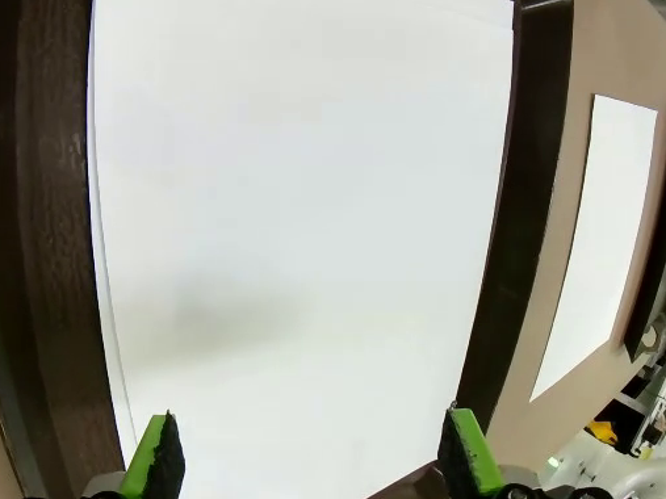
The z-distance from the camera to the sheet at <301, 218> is 192mm.
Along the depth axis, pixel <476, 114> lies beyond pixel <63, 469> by 82mm.
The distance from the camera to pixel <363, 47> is 184mm.
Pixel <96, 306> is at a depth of 150mm.
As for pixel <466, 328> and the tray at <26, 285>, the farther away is pixel <466, 328>.
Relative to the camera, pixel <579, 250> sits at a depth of 389mm.
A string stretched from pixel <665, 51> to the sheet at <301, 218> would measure 533mm.
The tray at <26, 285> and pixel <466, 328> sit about 253mm from each other.
